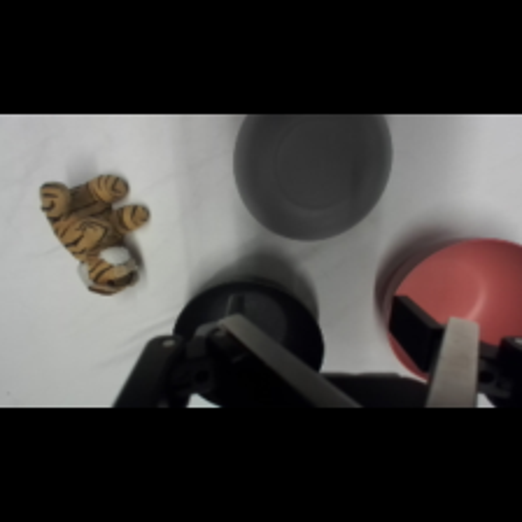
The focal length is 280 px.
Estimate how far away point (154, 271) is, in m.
0.368
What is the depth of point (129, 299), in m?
0.381
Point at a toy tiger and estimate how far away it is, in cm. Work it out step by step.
Pixel: (96, 231)
Edges: (79, 185), (137, 280)
Span in the image = √((137 − 79)² + (280 − 185)²) = 111 px
True span ≈ 12.5 cm
Distance = focal length × true span ÷ span in the image = 280 × 12.5 ÷ 111 = 31.5 cm
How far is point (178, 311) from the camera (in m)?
0.384
